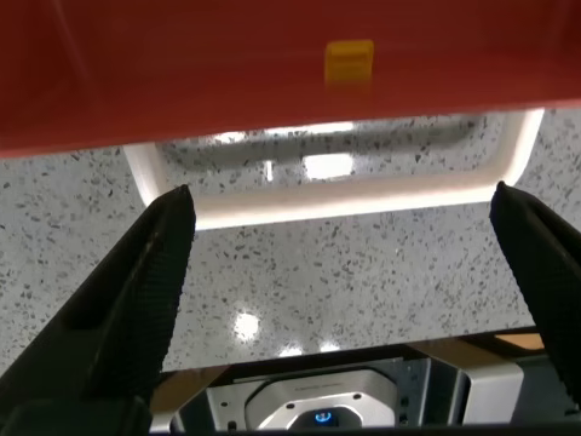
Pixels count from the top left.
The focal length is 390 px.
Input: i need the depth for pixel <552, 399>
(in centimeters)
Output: 36.0
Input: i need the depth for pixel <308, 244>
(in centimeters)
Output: 20.6
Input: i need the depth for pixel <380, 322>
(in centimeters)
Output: 24.6
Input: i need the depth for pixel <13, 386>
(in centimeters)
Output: 6.4
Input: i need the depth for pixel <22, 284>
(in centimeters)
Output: 20.5
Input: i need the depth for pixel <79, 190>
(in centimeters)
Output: 17.9
